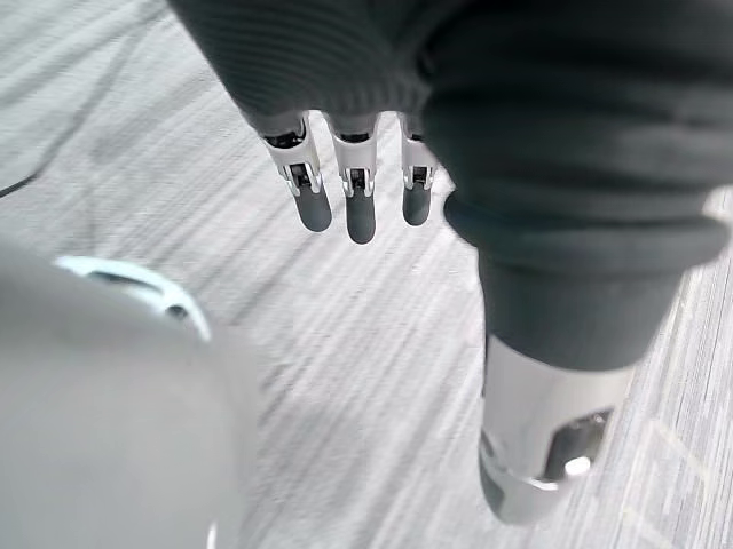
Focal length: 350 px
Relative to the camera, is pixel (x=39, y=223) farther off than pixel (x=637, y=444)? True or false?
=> False.
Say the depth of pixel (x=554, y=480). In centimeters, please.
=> It's 9.4 cm away.
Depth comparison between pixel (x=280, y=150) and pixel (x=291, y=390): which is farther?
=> Farther: pixel (x=291, y=390)
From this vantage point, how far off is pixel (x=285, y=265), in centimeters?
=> The depth is 56.2 cm.
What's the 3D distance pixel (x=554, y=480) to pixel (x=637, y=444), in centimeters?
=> Around 117.7 cm, point to point.
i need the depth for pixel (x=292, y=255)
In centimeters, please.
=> That's 57.0 cm.
